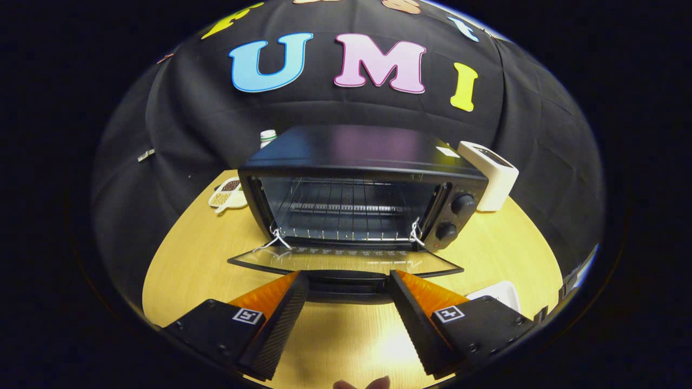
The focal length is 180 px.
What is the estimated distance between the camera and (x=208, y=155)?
1.908ft

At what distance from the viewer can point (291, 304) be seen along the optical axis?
0.302 ft

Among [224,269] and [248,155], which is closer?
[224,269]

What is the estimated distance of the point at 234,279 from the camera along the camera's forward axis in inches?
9.10

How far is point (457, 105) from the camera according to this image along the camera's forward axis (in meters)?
0.58

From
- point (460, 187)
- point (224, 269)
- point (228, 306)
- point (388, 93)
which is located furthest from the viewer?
point (388, 93)

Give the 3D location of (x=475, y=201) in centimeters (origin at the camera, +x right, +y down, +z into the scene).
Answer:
(18.0, 0.0, 21.1)

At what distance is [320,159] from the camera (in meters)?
0.20

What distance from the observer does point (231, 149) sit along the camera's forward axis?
23.94 inches

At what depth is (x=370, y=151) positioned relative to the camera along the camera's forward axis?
227mm

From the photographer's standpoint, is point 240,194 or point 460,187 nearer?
point 460,187

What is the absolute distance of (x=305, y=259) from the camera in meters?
0.29

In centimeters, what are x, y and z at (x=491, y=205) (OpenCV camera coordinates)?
(39.4, 1.1, 38.2)

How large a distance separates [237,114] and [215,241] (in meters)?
0.57

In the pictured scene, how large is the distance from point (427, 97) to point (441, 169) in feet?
2.00

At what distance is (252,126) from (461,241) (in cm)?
81.7

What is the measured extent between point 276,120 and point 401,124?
1.623 feet
